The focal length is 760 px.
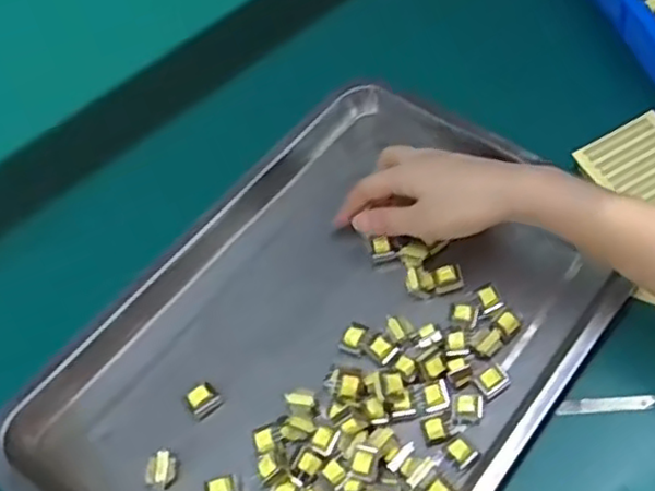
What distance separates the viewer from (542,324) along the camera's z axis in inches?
19.86

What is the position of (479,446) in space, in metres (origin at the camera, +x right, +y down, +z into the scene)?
(0.095, 0.127, 0.462)

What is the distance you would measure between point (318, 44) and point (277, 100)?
0.101 meters

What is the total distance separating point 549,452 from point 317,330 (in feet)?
0.609

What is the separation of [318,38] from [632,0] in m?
0.607

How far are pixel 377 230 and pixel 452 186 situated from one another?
6.9 cm

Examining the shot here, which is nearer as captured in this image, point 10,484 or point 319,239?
point 10,484

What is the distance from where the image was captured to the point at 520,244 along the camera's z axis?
21.05 inches

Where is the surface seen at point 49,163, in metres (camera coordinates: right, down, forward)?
(-0.258, -0.077, 0.793)

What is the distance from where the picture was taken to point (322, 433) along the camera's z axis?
1.576 feet

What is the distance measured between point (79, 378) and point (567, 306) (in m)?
0.338

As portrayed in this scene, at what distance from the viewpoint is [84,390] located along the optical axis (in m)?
0.552

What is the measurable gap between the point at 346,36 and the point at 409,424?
74.1cm

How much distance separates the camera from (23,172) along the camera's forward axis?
78.3 centimetres

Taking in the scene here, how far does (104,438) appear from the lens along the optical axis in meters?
0.532

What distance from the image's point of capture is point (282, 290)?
0.569 m

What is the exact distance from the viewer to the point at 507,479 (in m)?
0.437

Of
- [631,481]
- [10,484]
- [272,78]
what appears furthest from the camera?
[272,78]

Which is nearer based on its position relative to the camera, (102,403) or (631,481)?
(631,481)

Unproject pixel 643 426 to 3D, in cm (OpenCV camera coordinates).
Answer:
(19.8, 11.5, 44.7)

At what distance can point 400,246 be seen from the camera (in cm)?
54.0

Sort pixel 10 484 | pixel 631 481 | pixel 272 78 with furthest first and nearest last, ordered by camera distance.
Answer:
1. pixel 272 78
2. pixel 10 484
3. pixel 631 481

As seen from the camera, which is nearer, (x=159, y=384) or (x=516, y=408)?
(x=516, y=408)
